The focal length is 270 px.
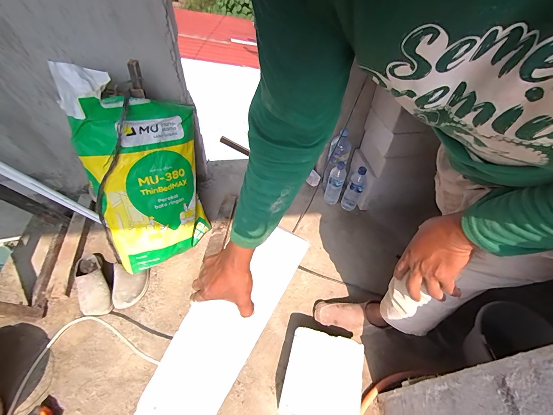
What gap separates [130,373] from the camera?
2.669 feet

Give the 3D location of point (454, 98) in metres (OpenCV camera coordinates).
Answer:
(0.153, -0.094, 0.233)

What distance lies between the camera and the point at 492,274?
0.408 m

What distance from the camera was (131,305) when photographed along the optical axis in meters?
0.926

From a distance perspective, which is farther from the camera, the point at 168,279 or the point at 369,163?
the point at 369,163

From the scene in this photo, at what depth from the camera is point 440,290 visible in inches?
18.59

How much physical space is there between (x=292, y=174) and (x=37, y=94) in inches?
40.55

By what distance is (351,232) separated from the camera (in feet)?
3.879

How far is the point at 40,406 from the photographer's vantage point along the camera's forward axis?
2.410ft

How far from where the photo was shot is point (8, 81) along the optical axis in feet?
2.687

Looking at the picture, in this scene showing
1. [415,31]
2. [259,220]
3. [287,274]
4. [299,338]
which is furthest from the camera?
[299,338]

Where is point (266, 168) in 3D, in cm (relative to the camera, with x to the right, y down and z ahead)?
(-1.4, -5.8, 40.5)

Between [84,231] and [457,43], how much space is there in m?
1.309

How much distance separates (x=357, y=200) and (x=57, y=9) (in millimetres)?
1165

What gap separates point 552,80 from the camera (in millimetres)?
156

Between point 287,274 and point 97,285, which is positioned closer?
point 287,274

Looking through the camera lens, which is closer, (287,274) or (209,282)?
(209,282)

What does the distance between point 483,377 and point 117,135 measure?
96.4 cm

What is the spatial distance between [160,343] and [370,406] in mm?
654

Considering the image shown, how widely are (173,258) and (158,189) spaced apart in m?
0.303

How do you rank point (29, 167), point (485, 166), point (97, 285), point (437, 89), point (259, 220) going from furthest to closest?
point (29, 167) > point (97, 285) > point (259, 220) > point (485, 166) > point (437, 89)

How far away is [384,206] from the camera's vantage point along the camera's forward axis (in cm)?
121.9

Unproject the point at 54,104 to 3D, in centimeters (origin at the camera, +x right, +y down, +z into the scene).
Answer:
(-81.3, -37.5, 99.3)
